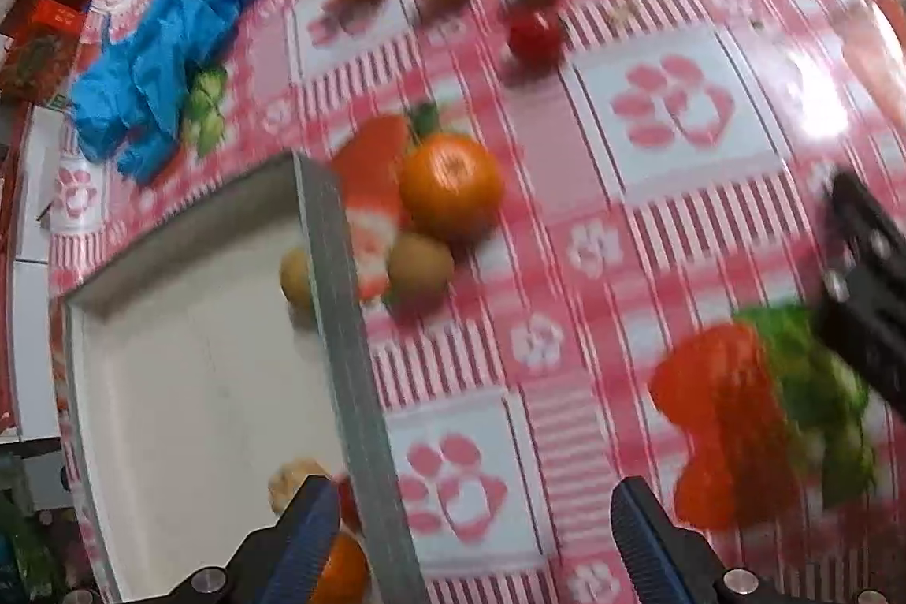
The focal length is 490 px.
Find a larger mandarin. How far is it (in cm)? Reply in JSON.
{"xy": [451, 185], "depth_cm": 15.5}
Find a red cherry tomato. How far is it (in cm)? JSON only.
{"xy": [535, 35], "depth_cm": 15.7}
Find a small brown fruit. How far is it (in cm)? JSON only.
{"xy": [295, 276], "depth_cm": 17.9}
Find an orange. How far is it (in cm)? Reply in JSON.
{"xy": [340, 576], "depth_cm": 16.9}
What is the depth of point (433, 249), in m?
0.17
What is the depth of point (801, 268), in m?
0.14
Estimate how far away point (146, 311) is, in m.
0.24
